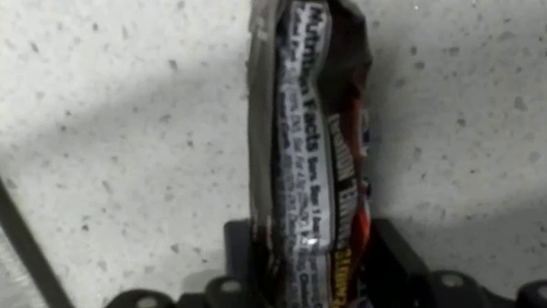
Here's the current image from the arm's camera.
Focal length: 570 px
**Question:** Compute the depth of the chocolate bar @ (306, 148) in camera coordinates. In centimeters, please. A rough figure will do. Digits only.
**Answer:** 13

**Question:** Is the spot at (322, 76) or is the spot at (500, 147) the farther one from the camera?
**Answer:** spot at (500, 147)

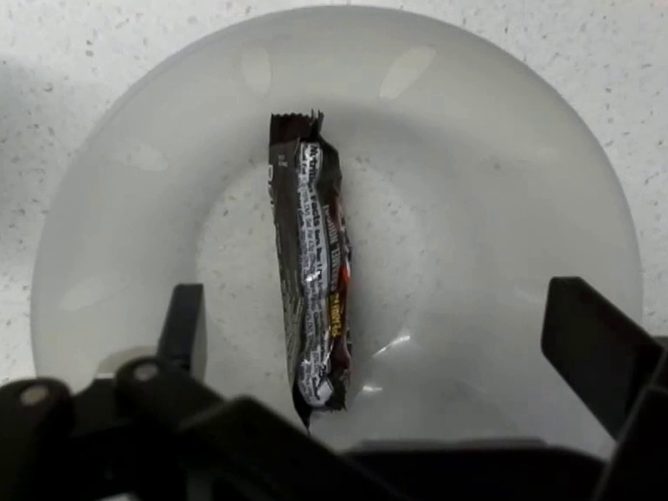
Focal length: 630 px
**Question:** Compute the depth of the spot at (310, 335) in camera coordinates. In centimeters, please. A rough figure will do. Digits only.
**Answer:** 25

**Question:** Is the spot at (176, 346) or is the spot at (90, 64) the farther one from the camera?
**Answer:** spot at (90, 64)

